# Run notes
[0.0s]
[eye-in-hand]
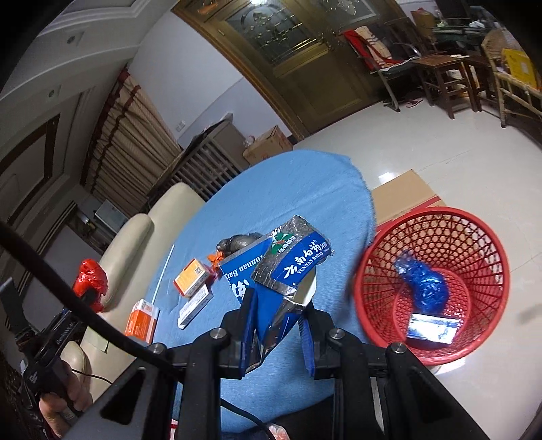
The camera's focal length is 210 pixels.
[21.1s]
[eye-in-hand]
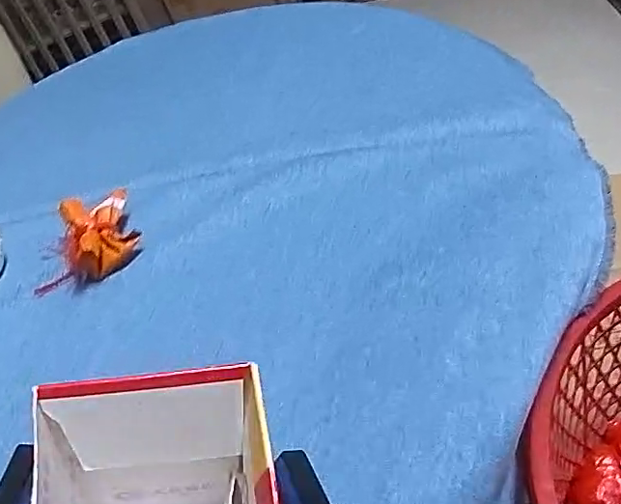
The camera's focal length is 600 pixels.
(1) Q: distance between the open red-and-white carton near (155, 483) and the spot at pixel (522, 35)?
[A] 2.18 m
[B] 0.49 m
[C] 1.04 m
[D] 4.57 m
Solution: A
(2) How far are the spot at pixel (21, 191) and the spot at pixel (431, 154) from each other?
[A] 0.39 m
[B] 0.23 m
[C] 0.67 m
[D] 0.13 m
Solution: A
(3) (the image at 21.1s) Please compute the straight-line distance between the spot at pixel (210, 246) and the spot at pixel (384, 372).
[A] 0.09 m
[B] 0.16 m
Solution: B
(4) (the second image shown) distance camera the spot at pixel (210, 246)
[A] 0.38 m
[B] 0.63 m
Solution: A
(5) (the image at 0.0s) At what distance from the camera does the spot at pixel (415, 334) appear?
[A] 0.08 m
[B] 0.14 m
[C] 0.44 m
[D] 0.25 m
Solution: D
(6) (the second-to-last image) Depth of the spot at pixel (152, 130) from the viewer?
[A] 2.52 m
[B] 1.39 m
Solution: A
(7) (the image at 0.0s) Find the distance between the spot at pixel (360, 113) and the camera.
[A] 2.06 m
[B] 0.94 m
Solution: A
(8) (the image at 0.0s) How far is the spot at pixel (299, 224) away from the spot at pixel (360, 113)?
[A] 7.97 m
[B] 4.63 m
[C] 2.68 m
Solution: C
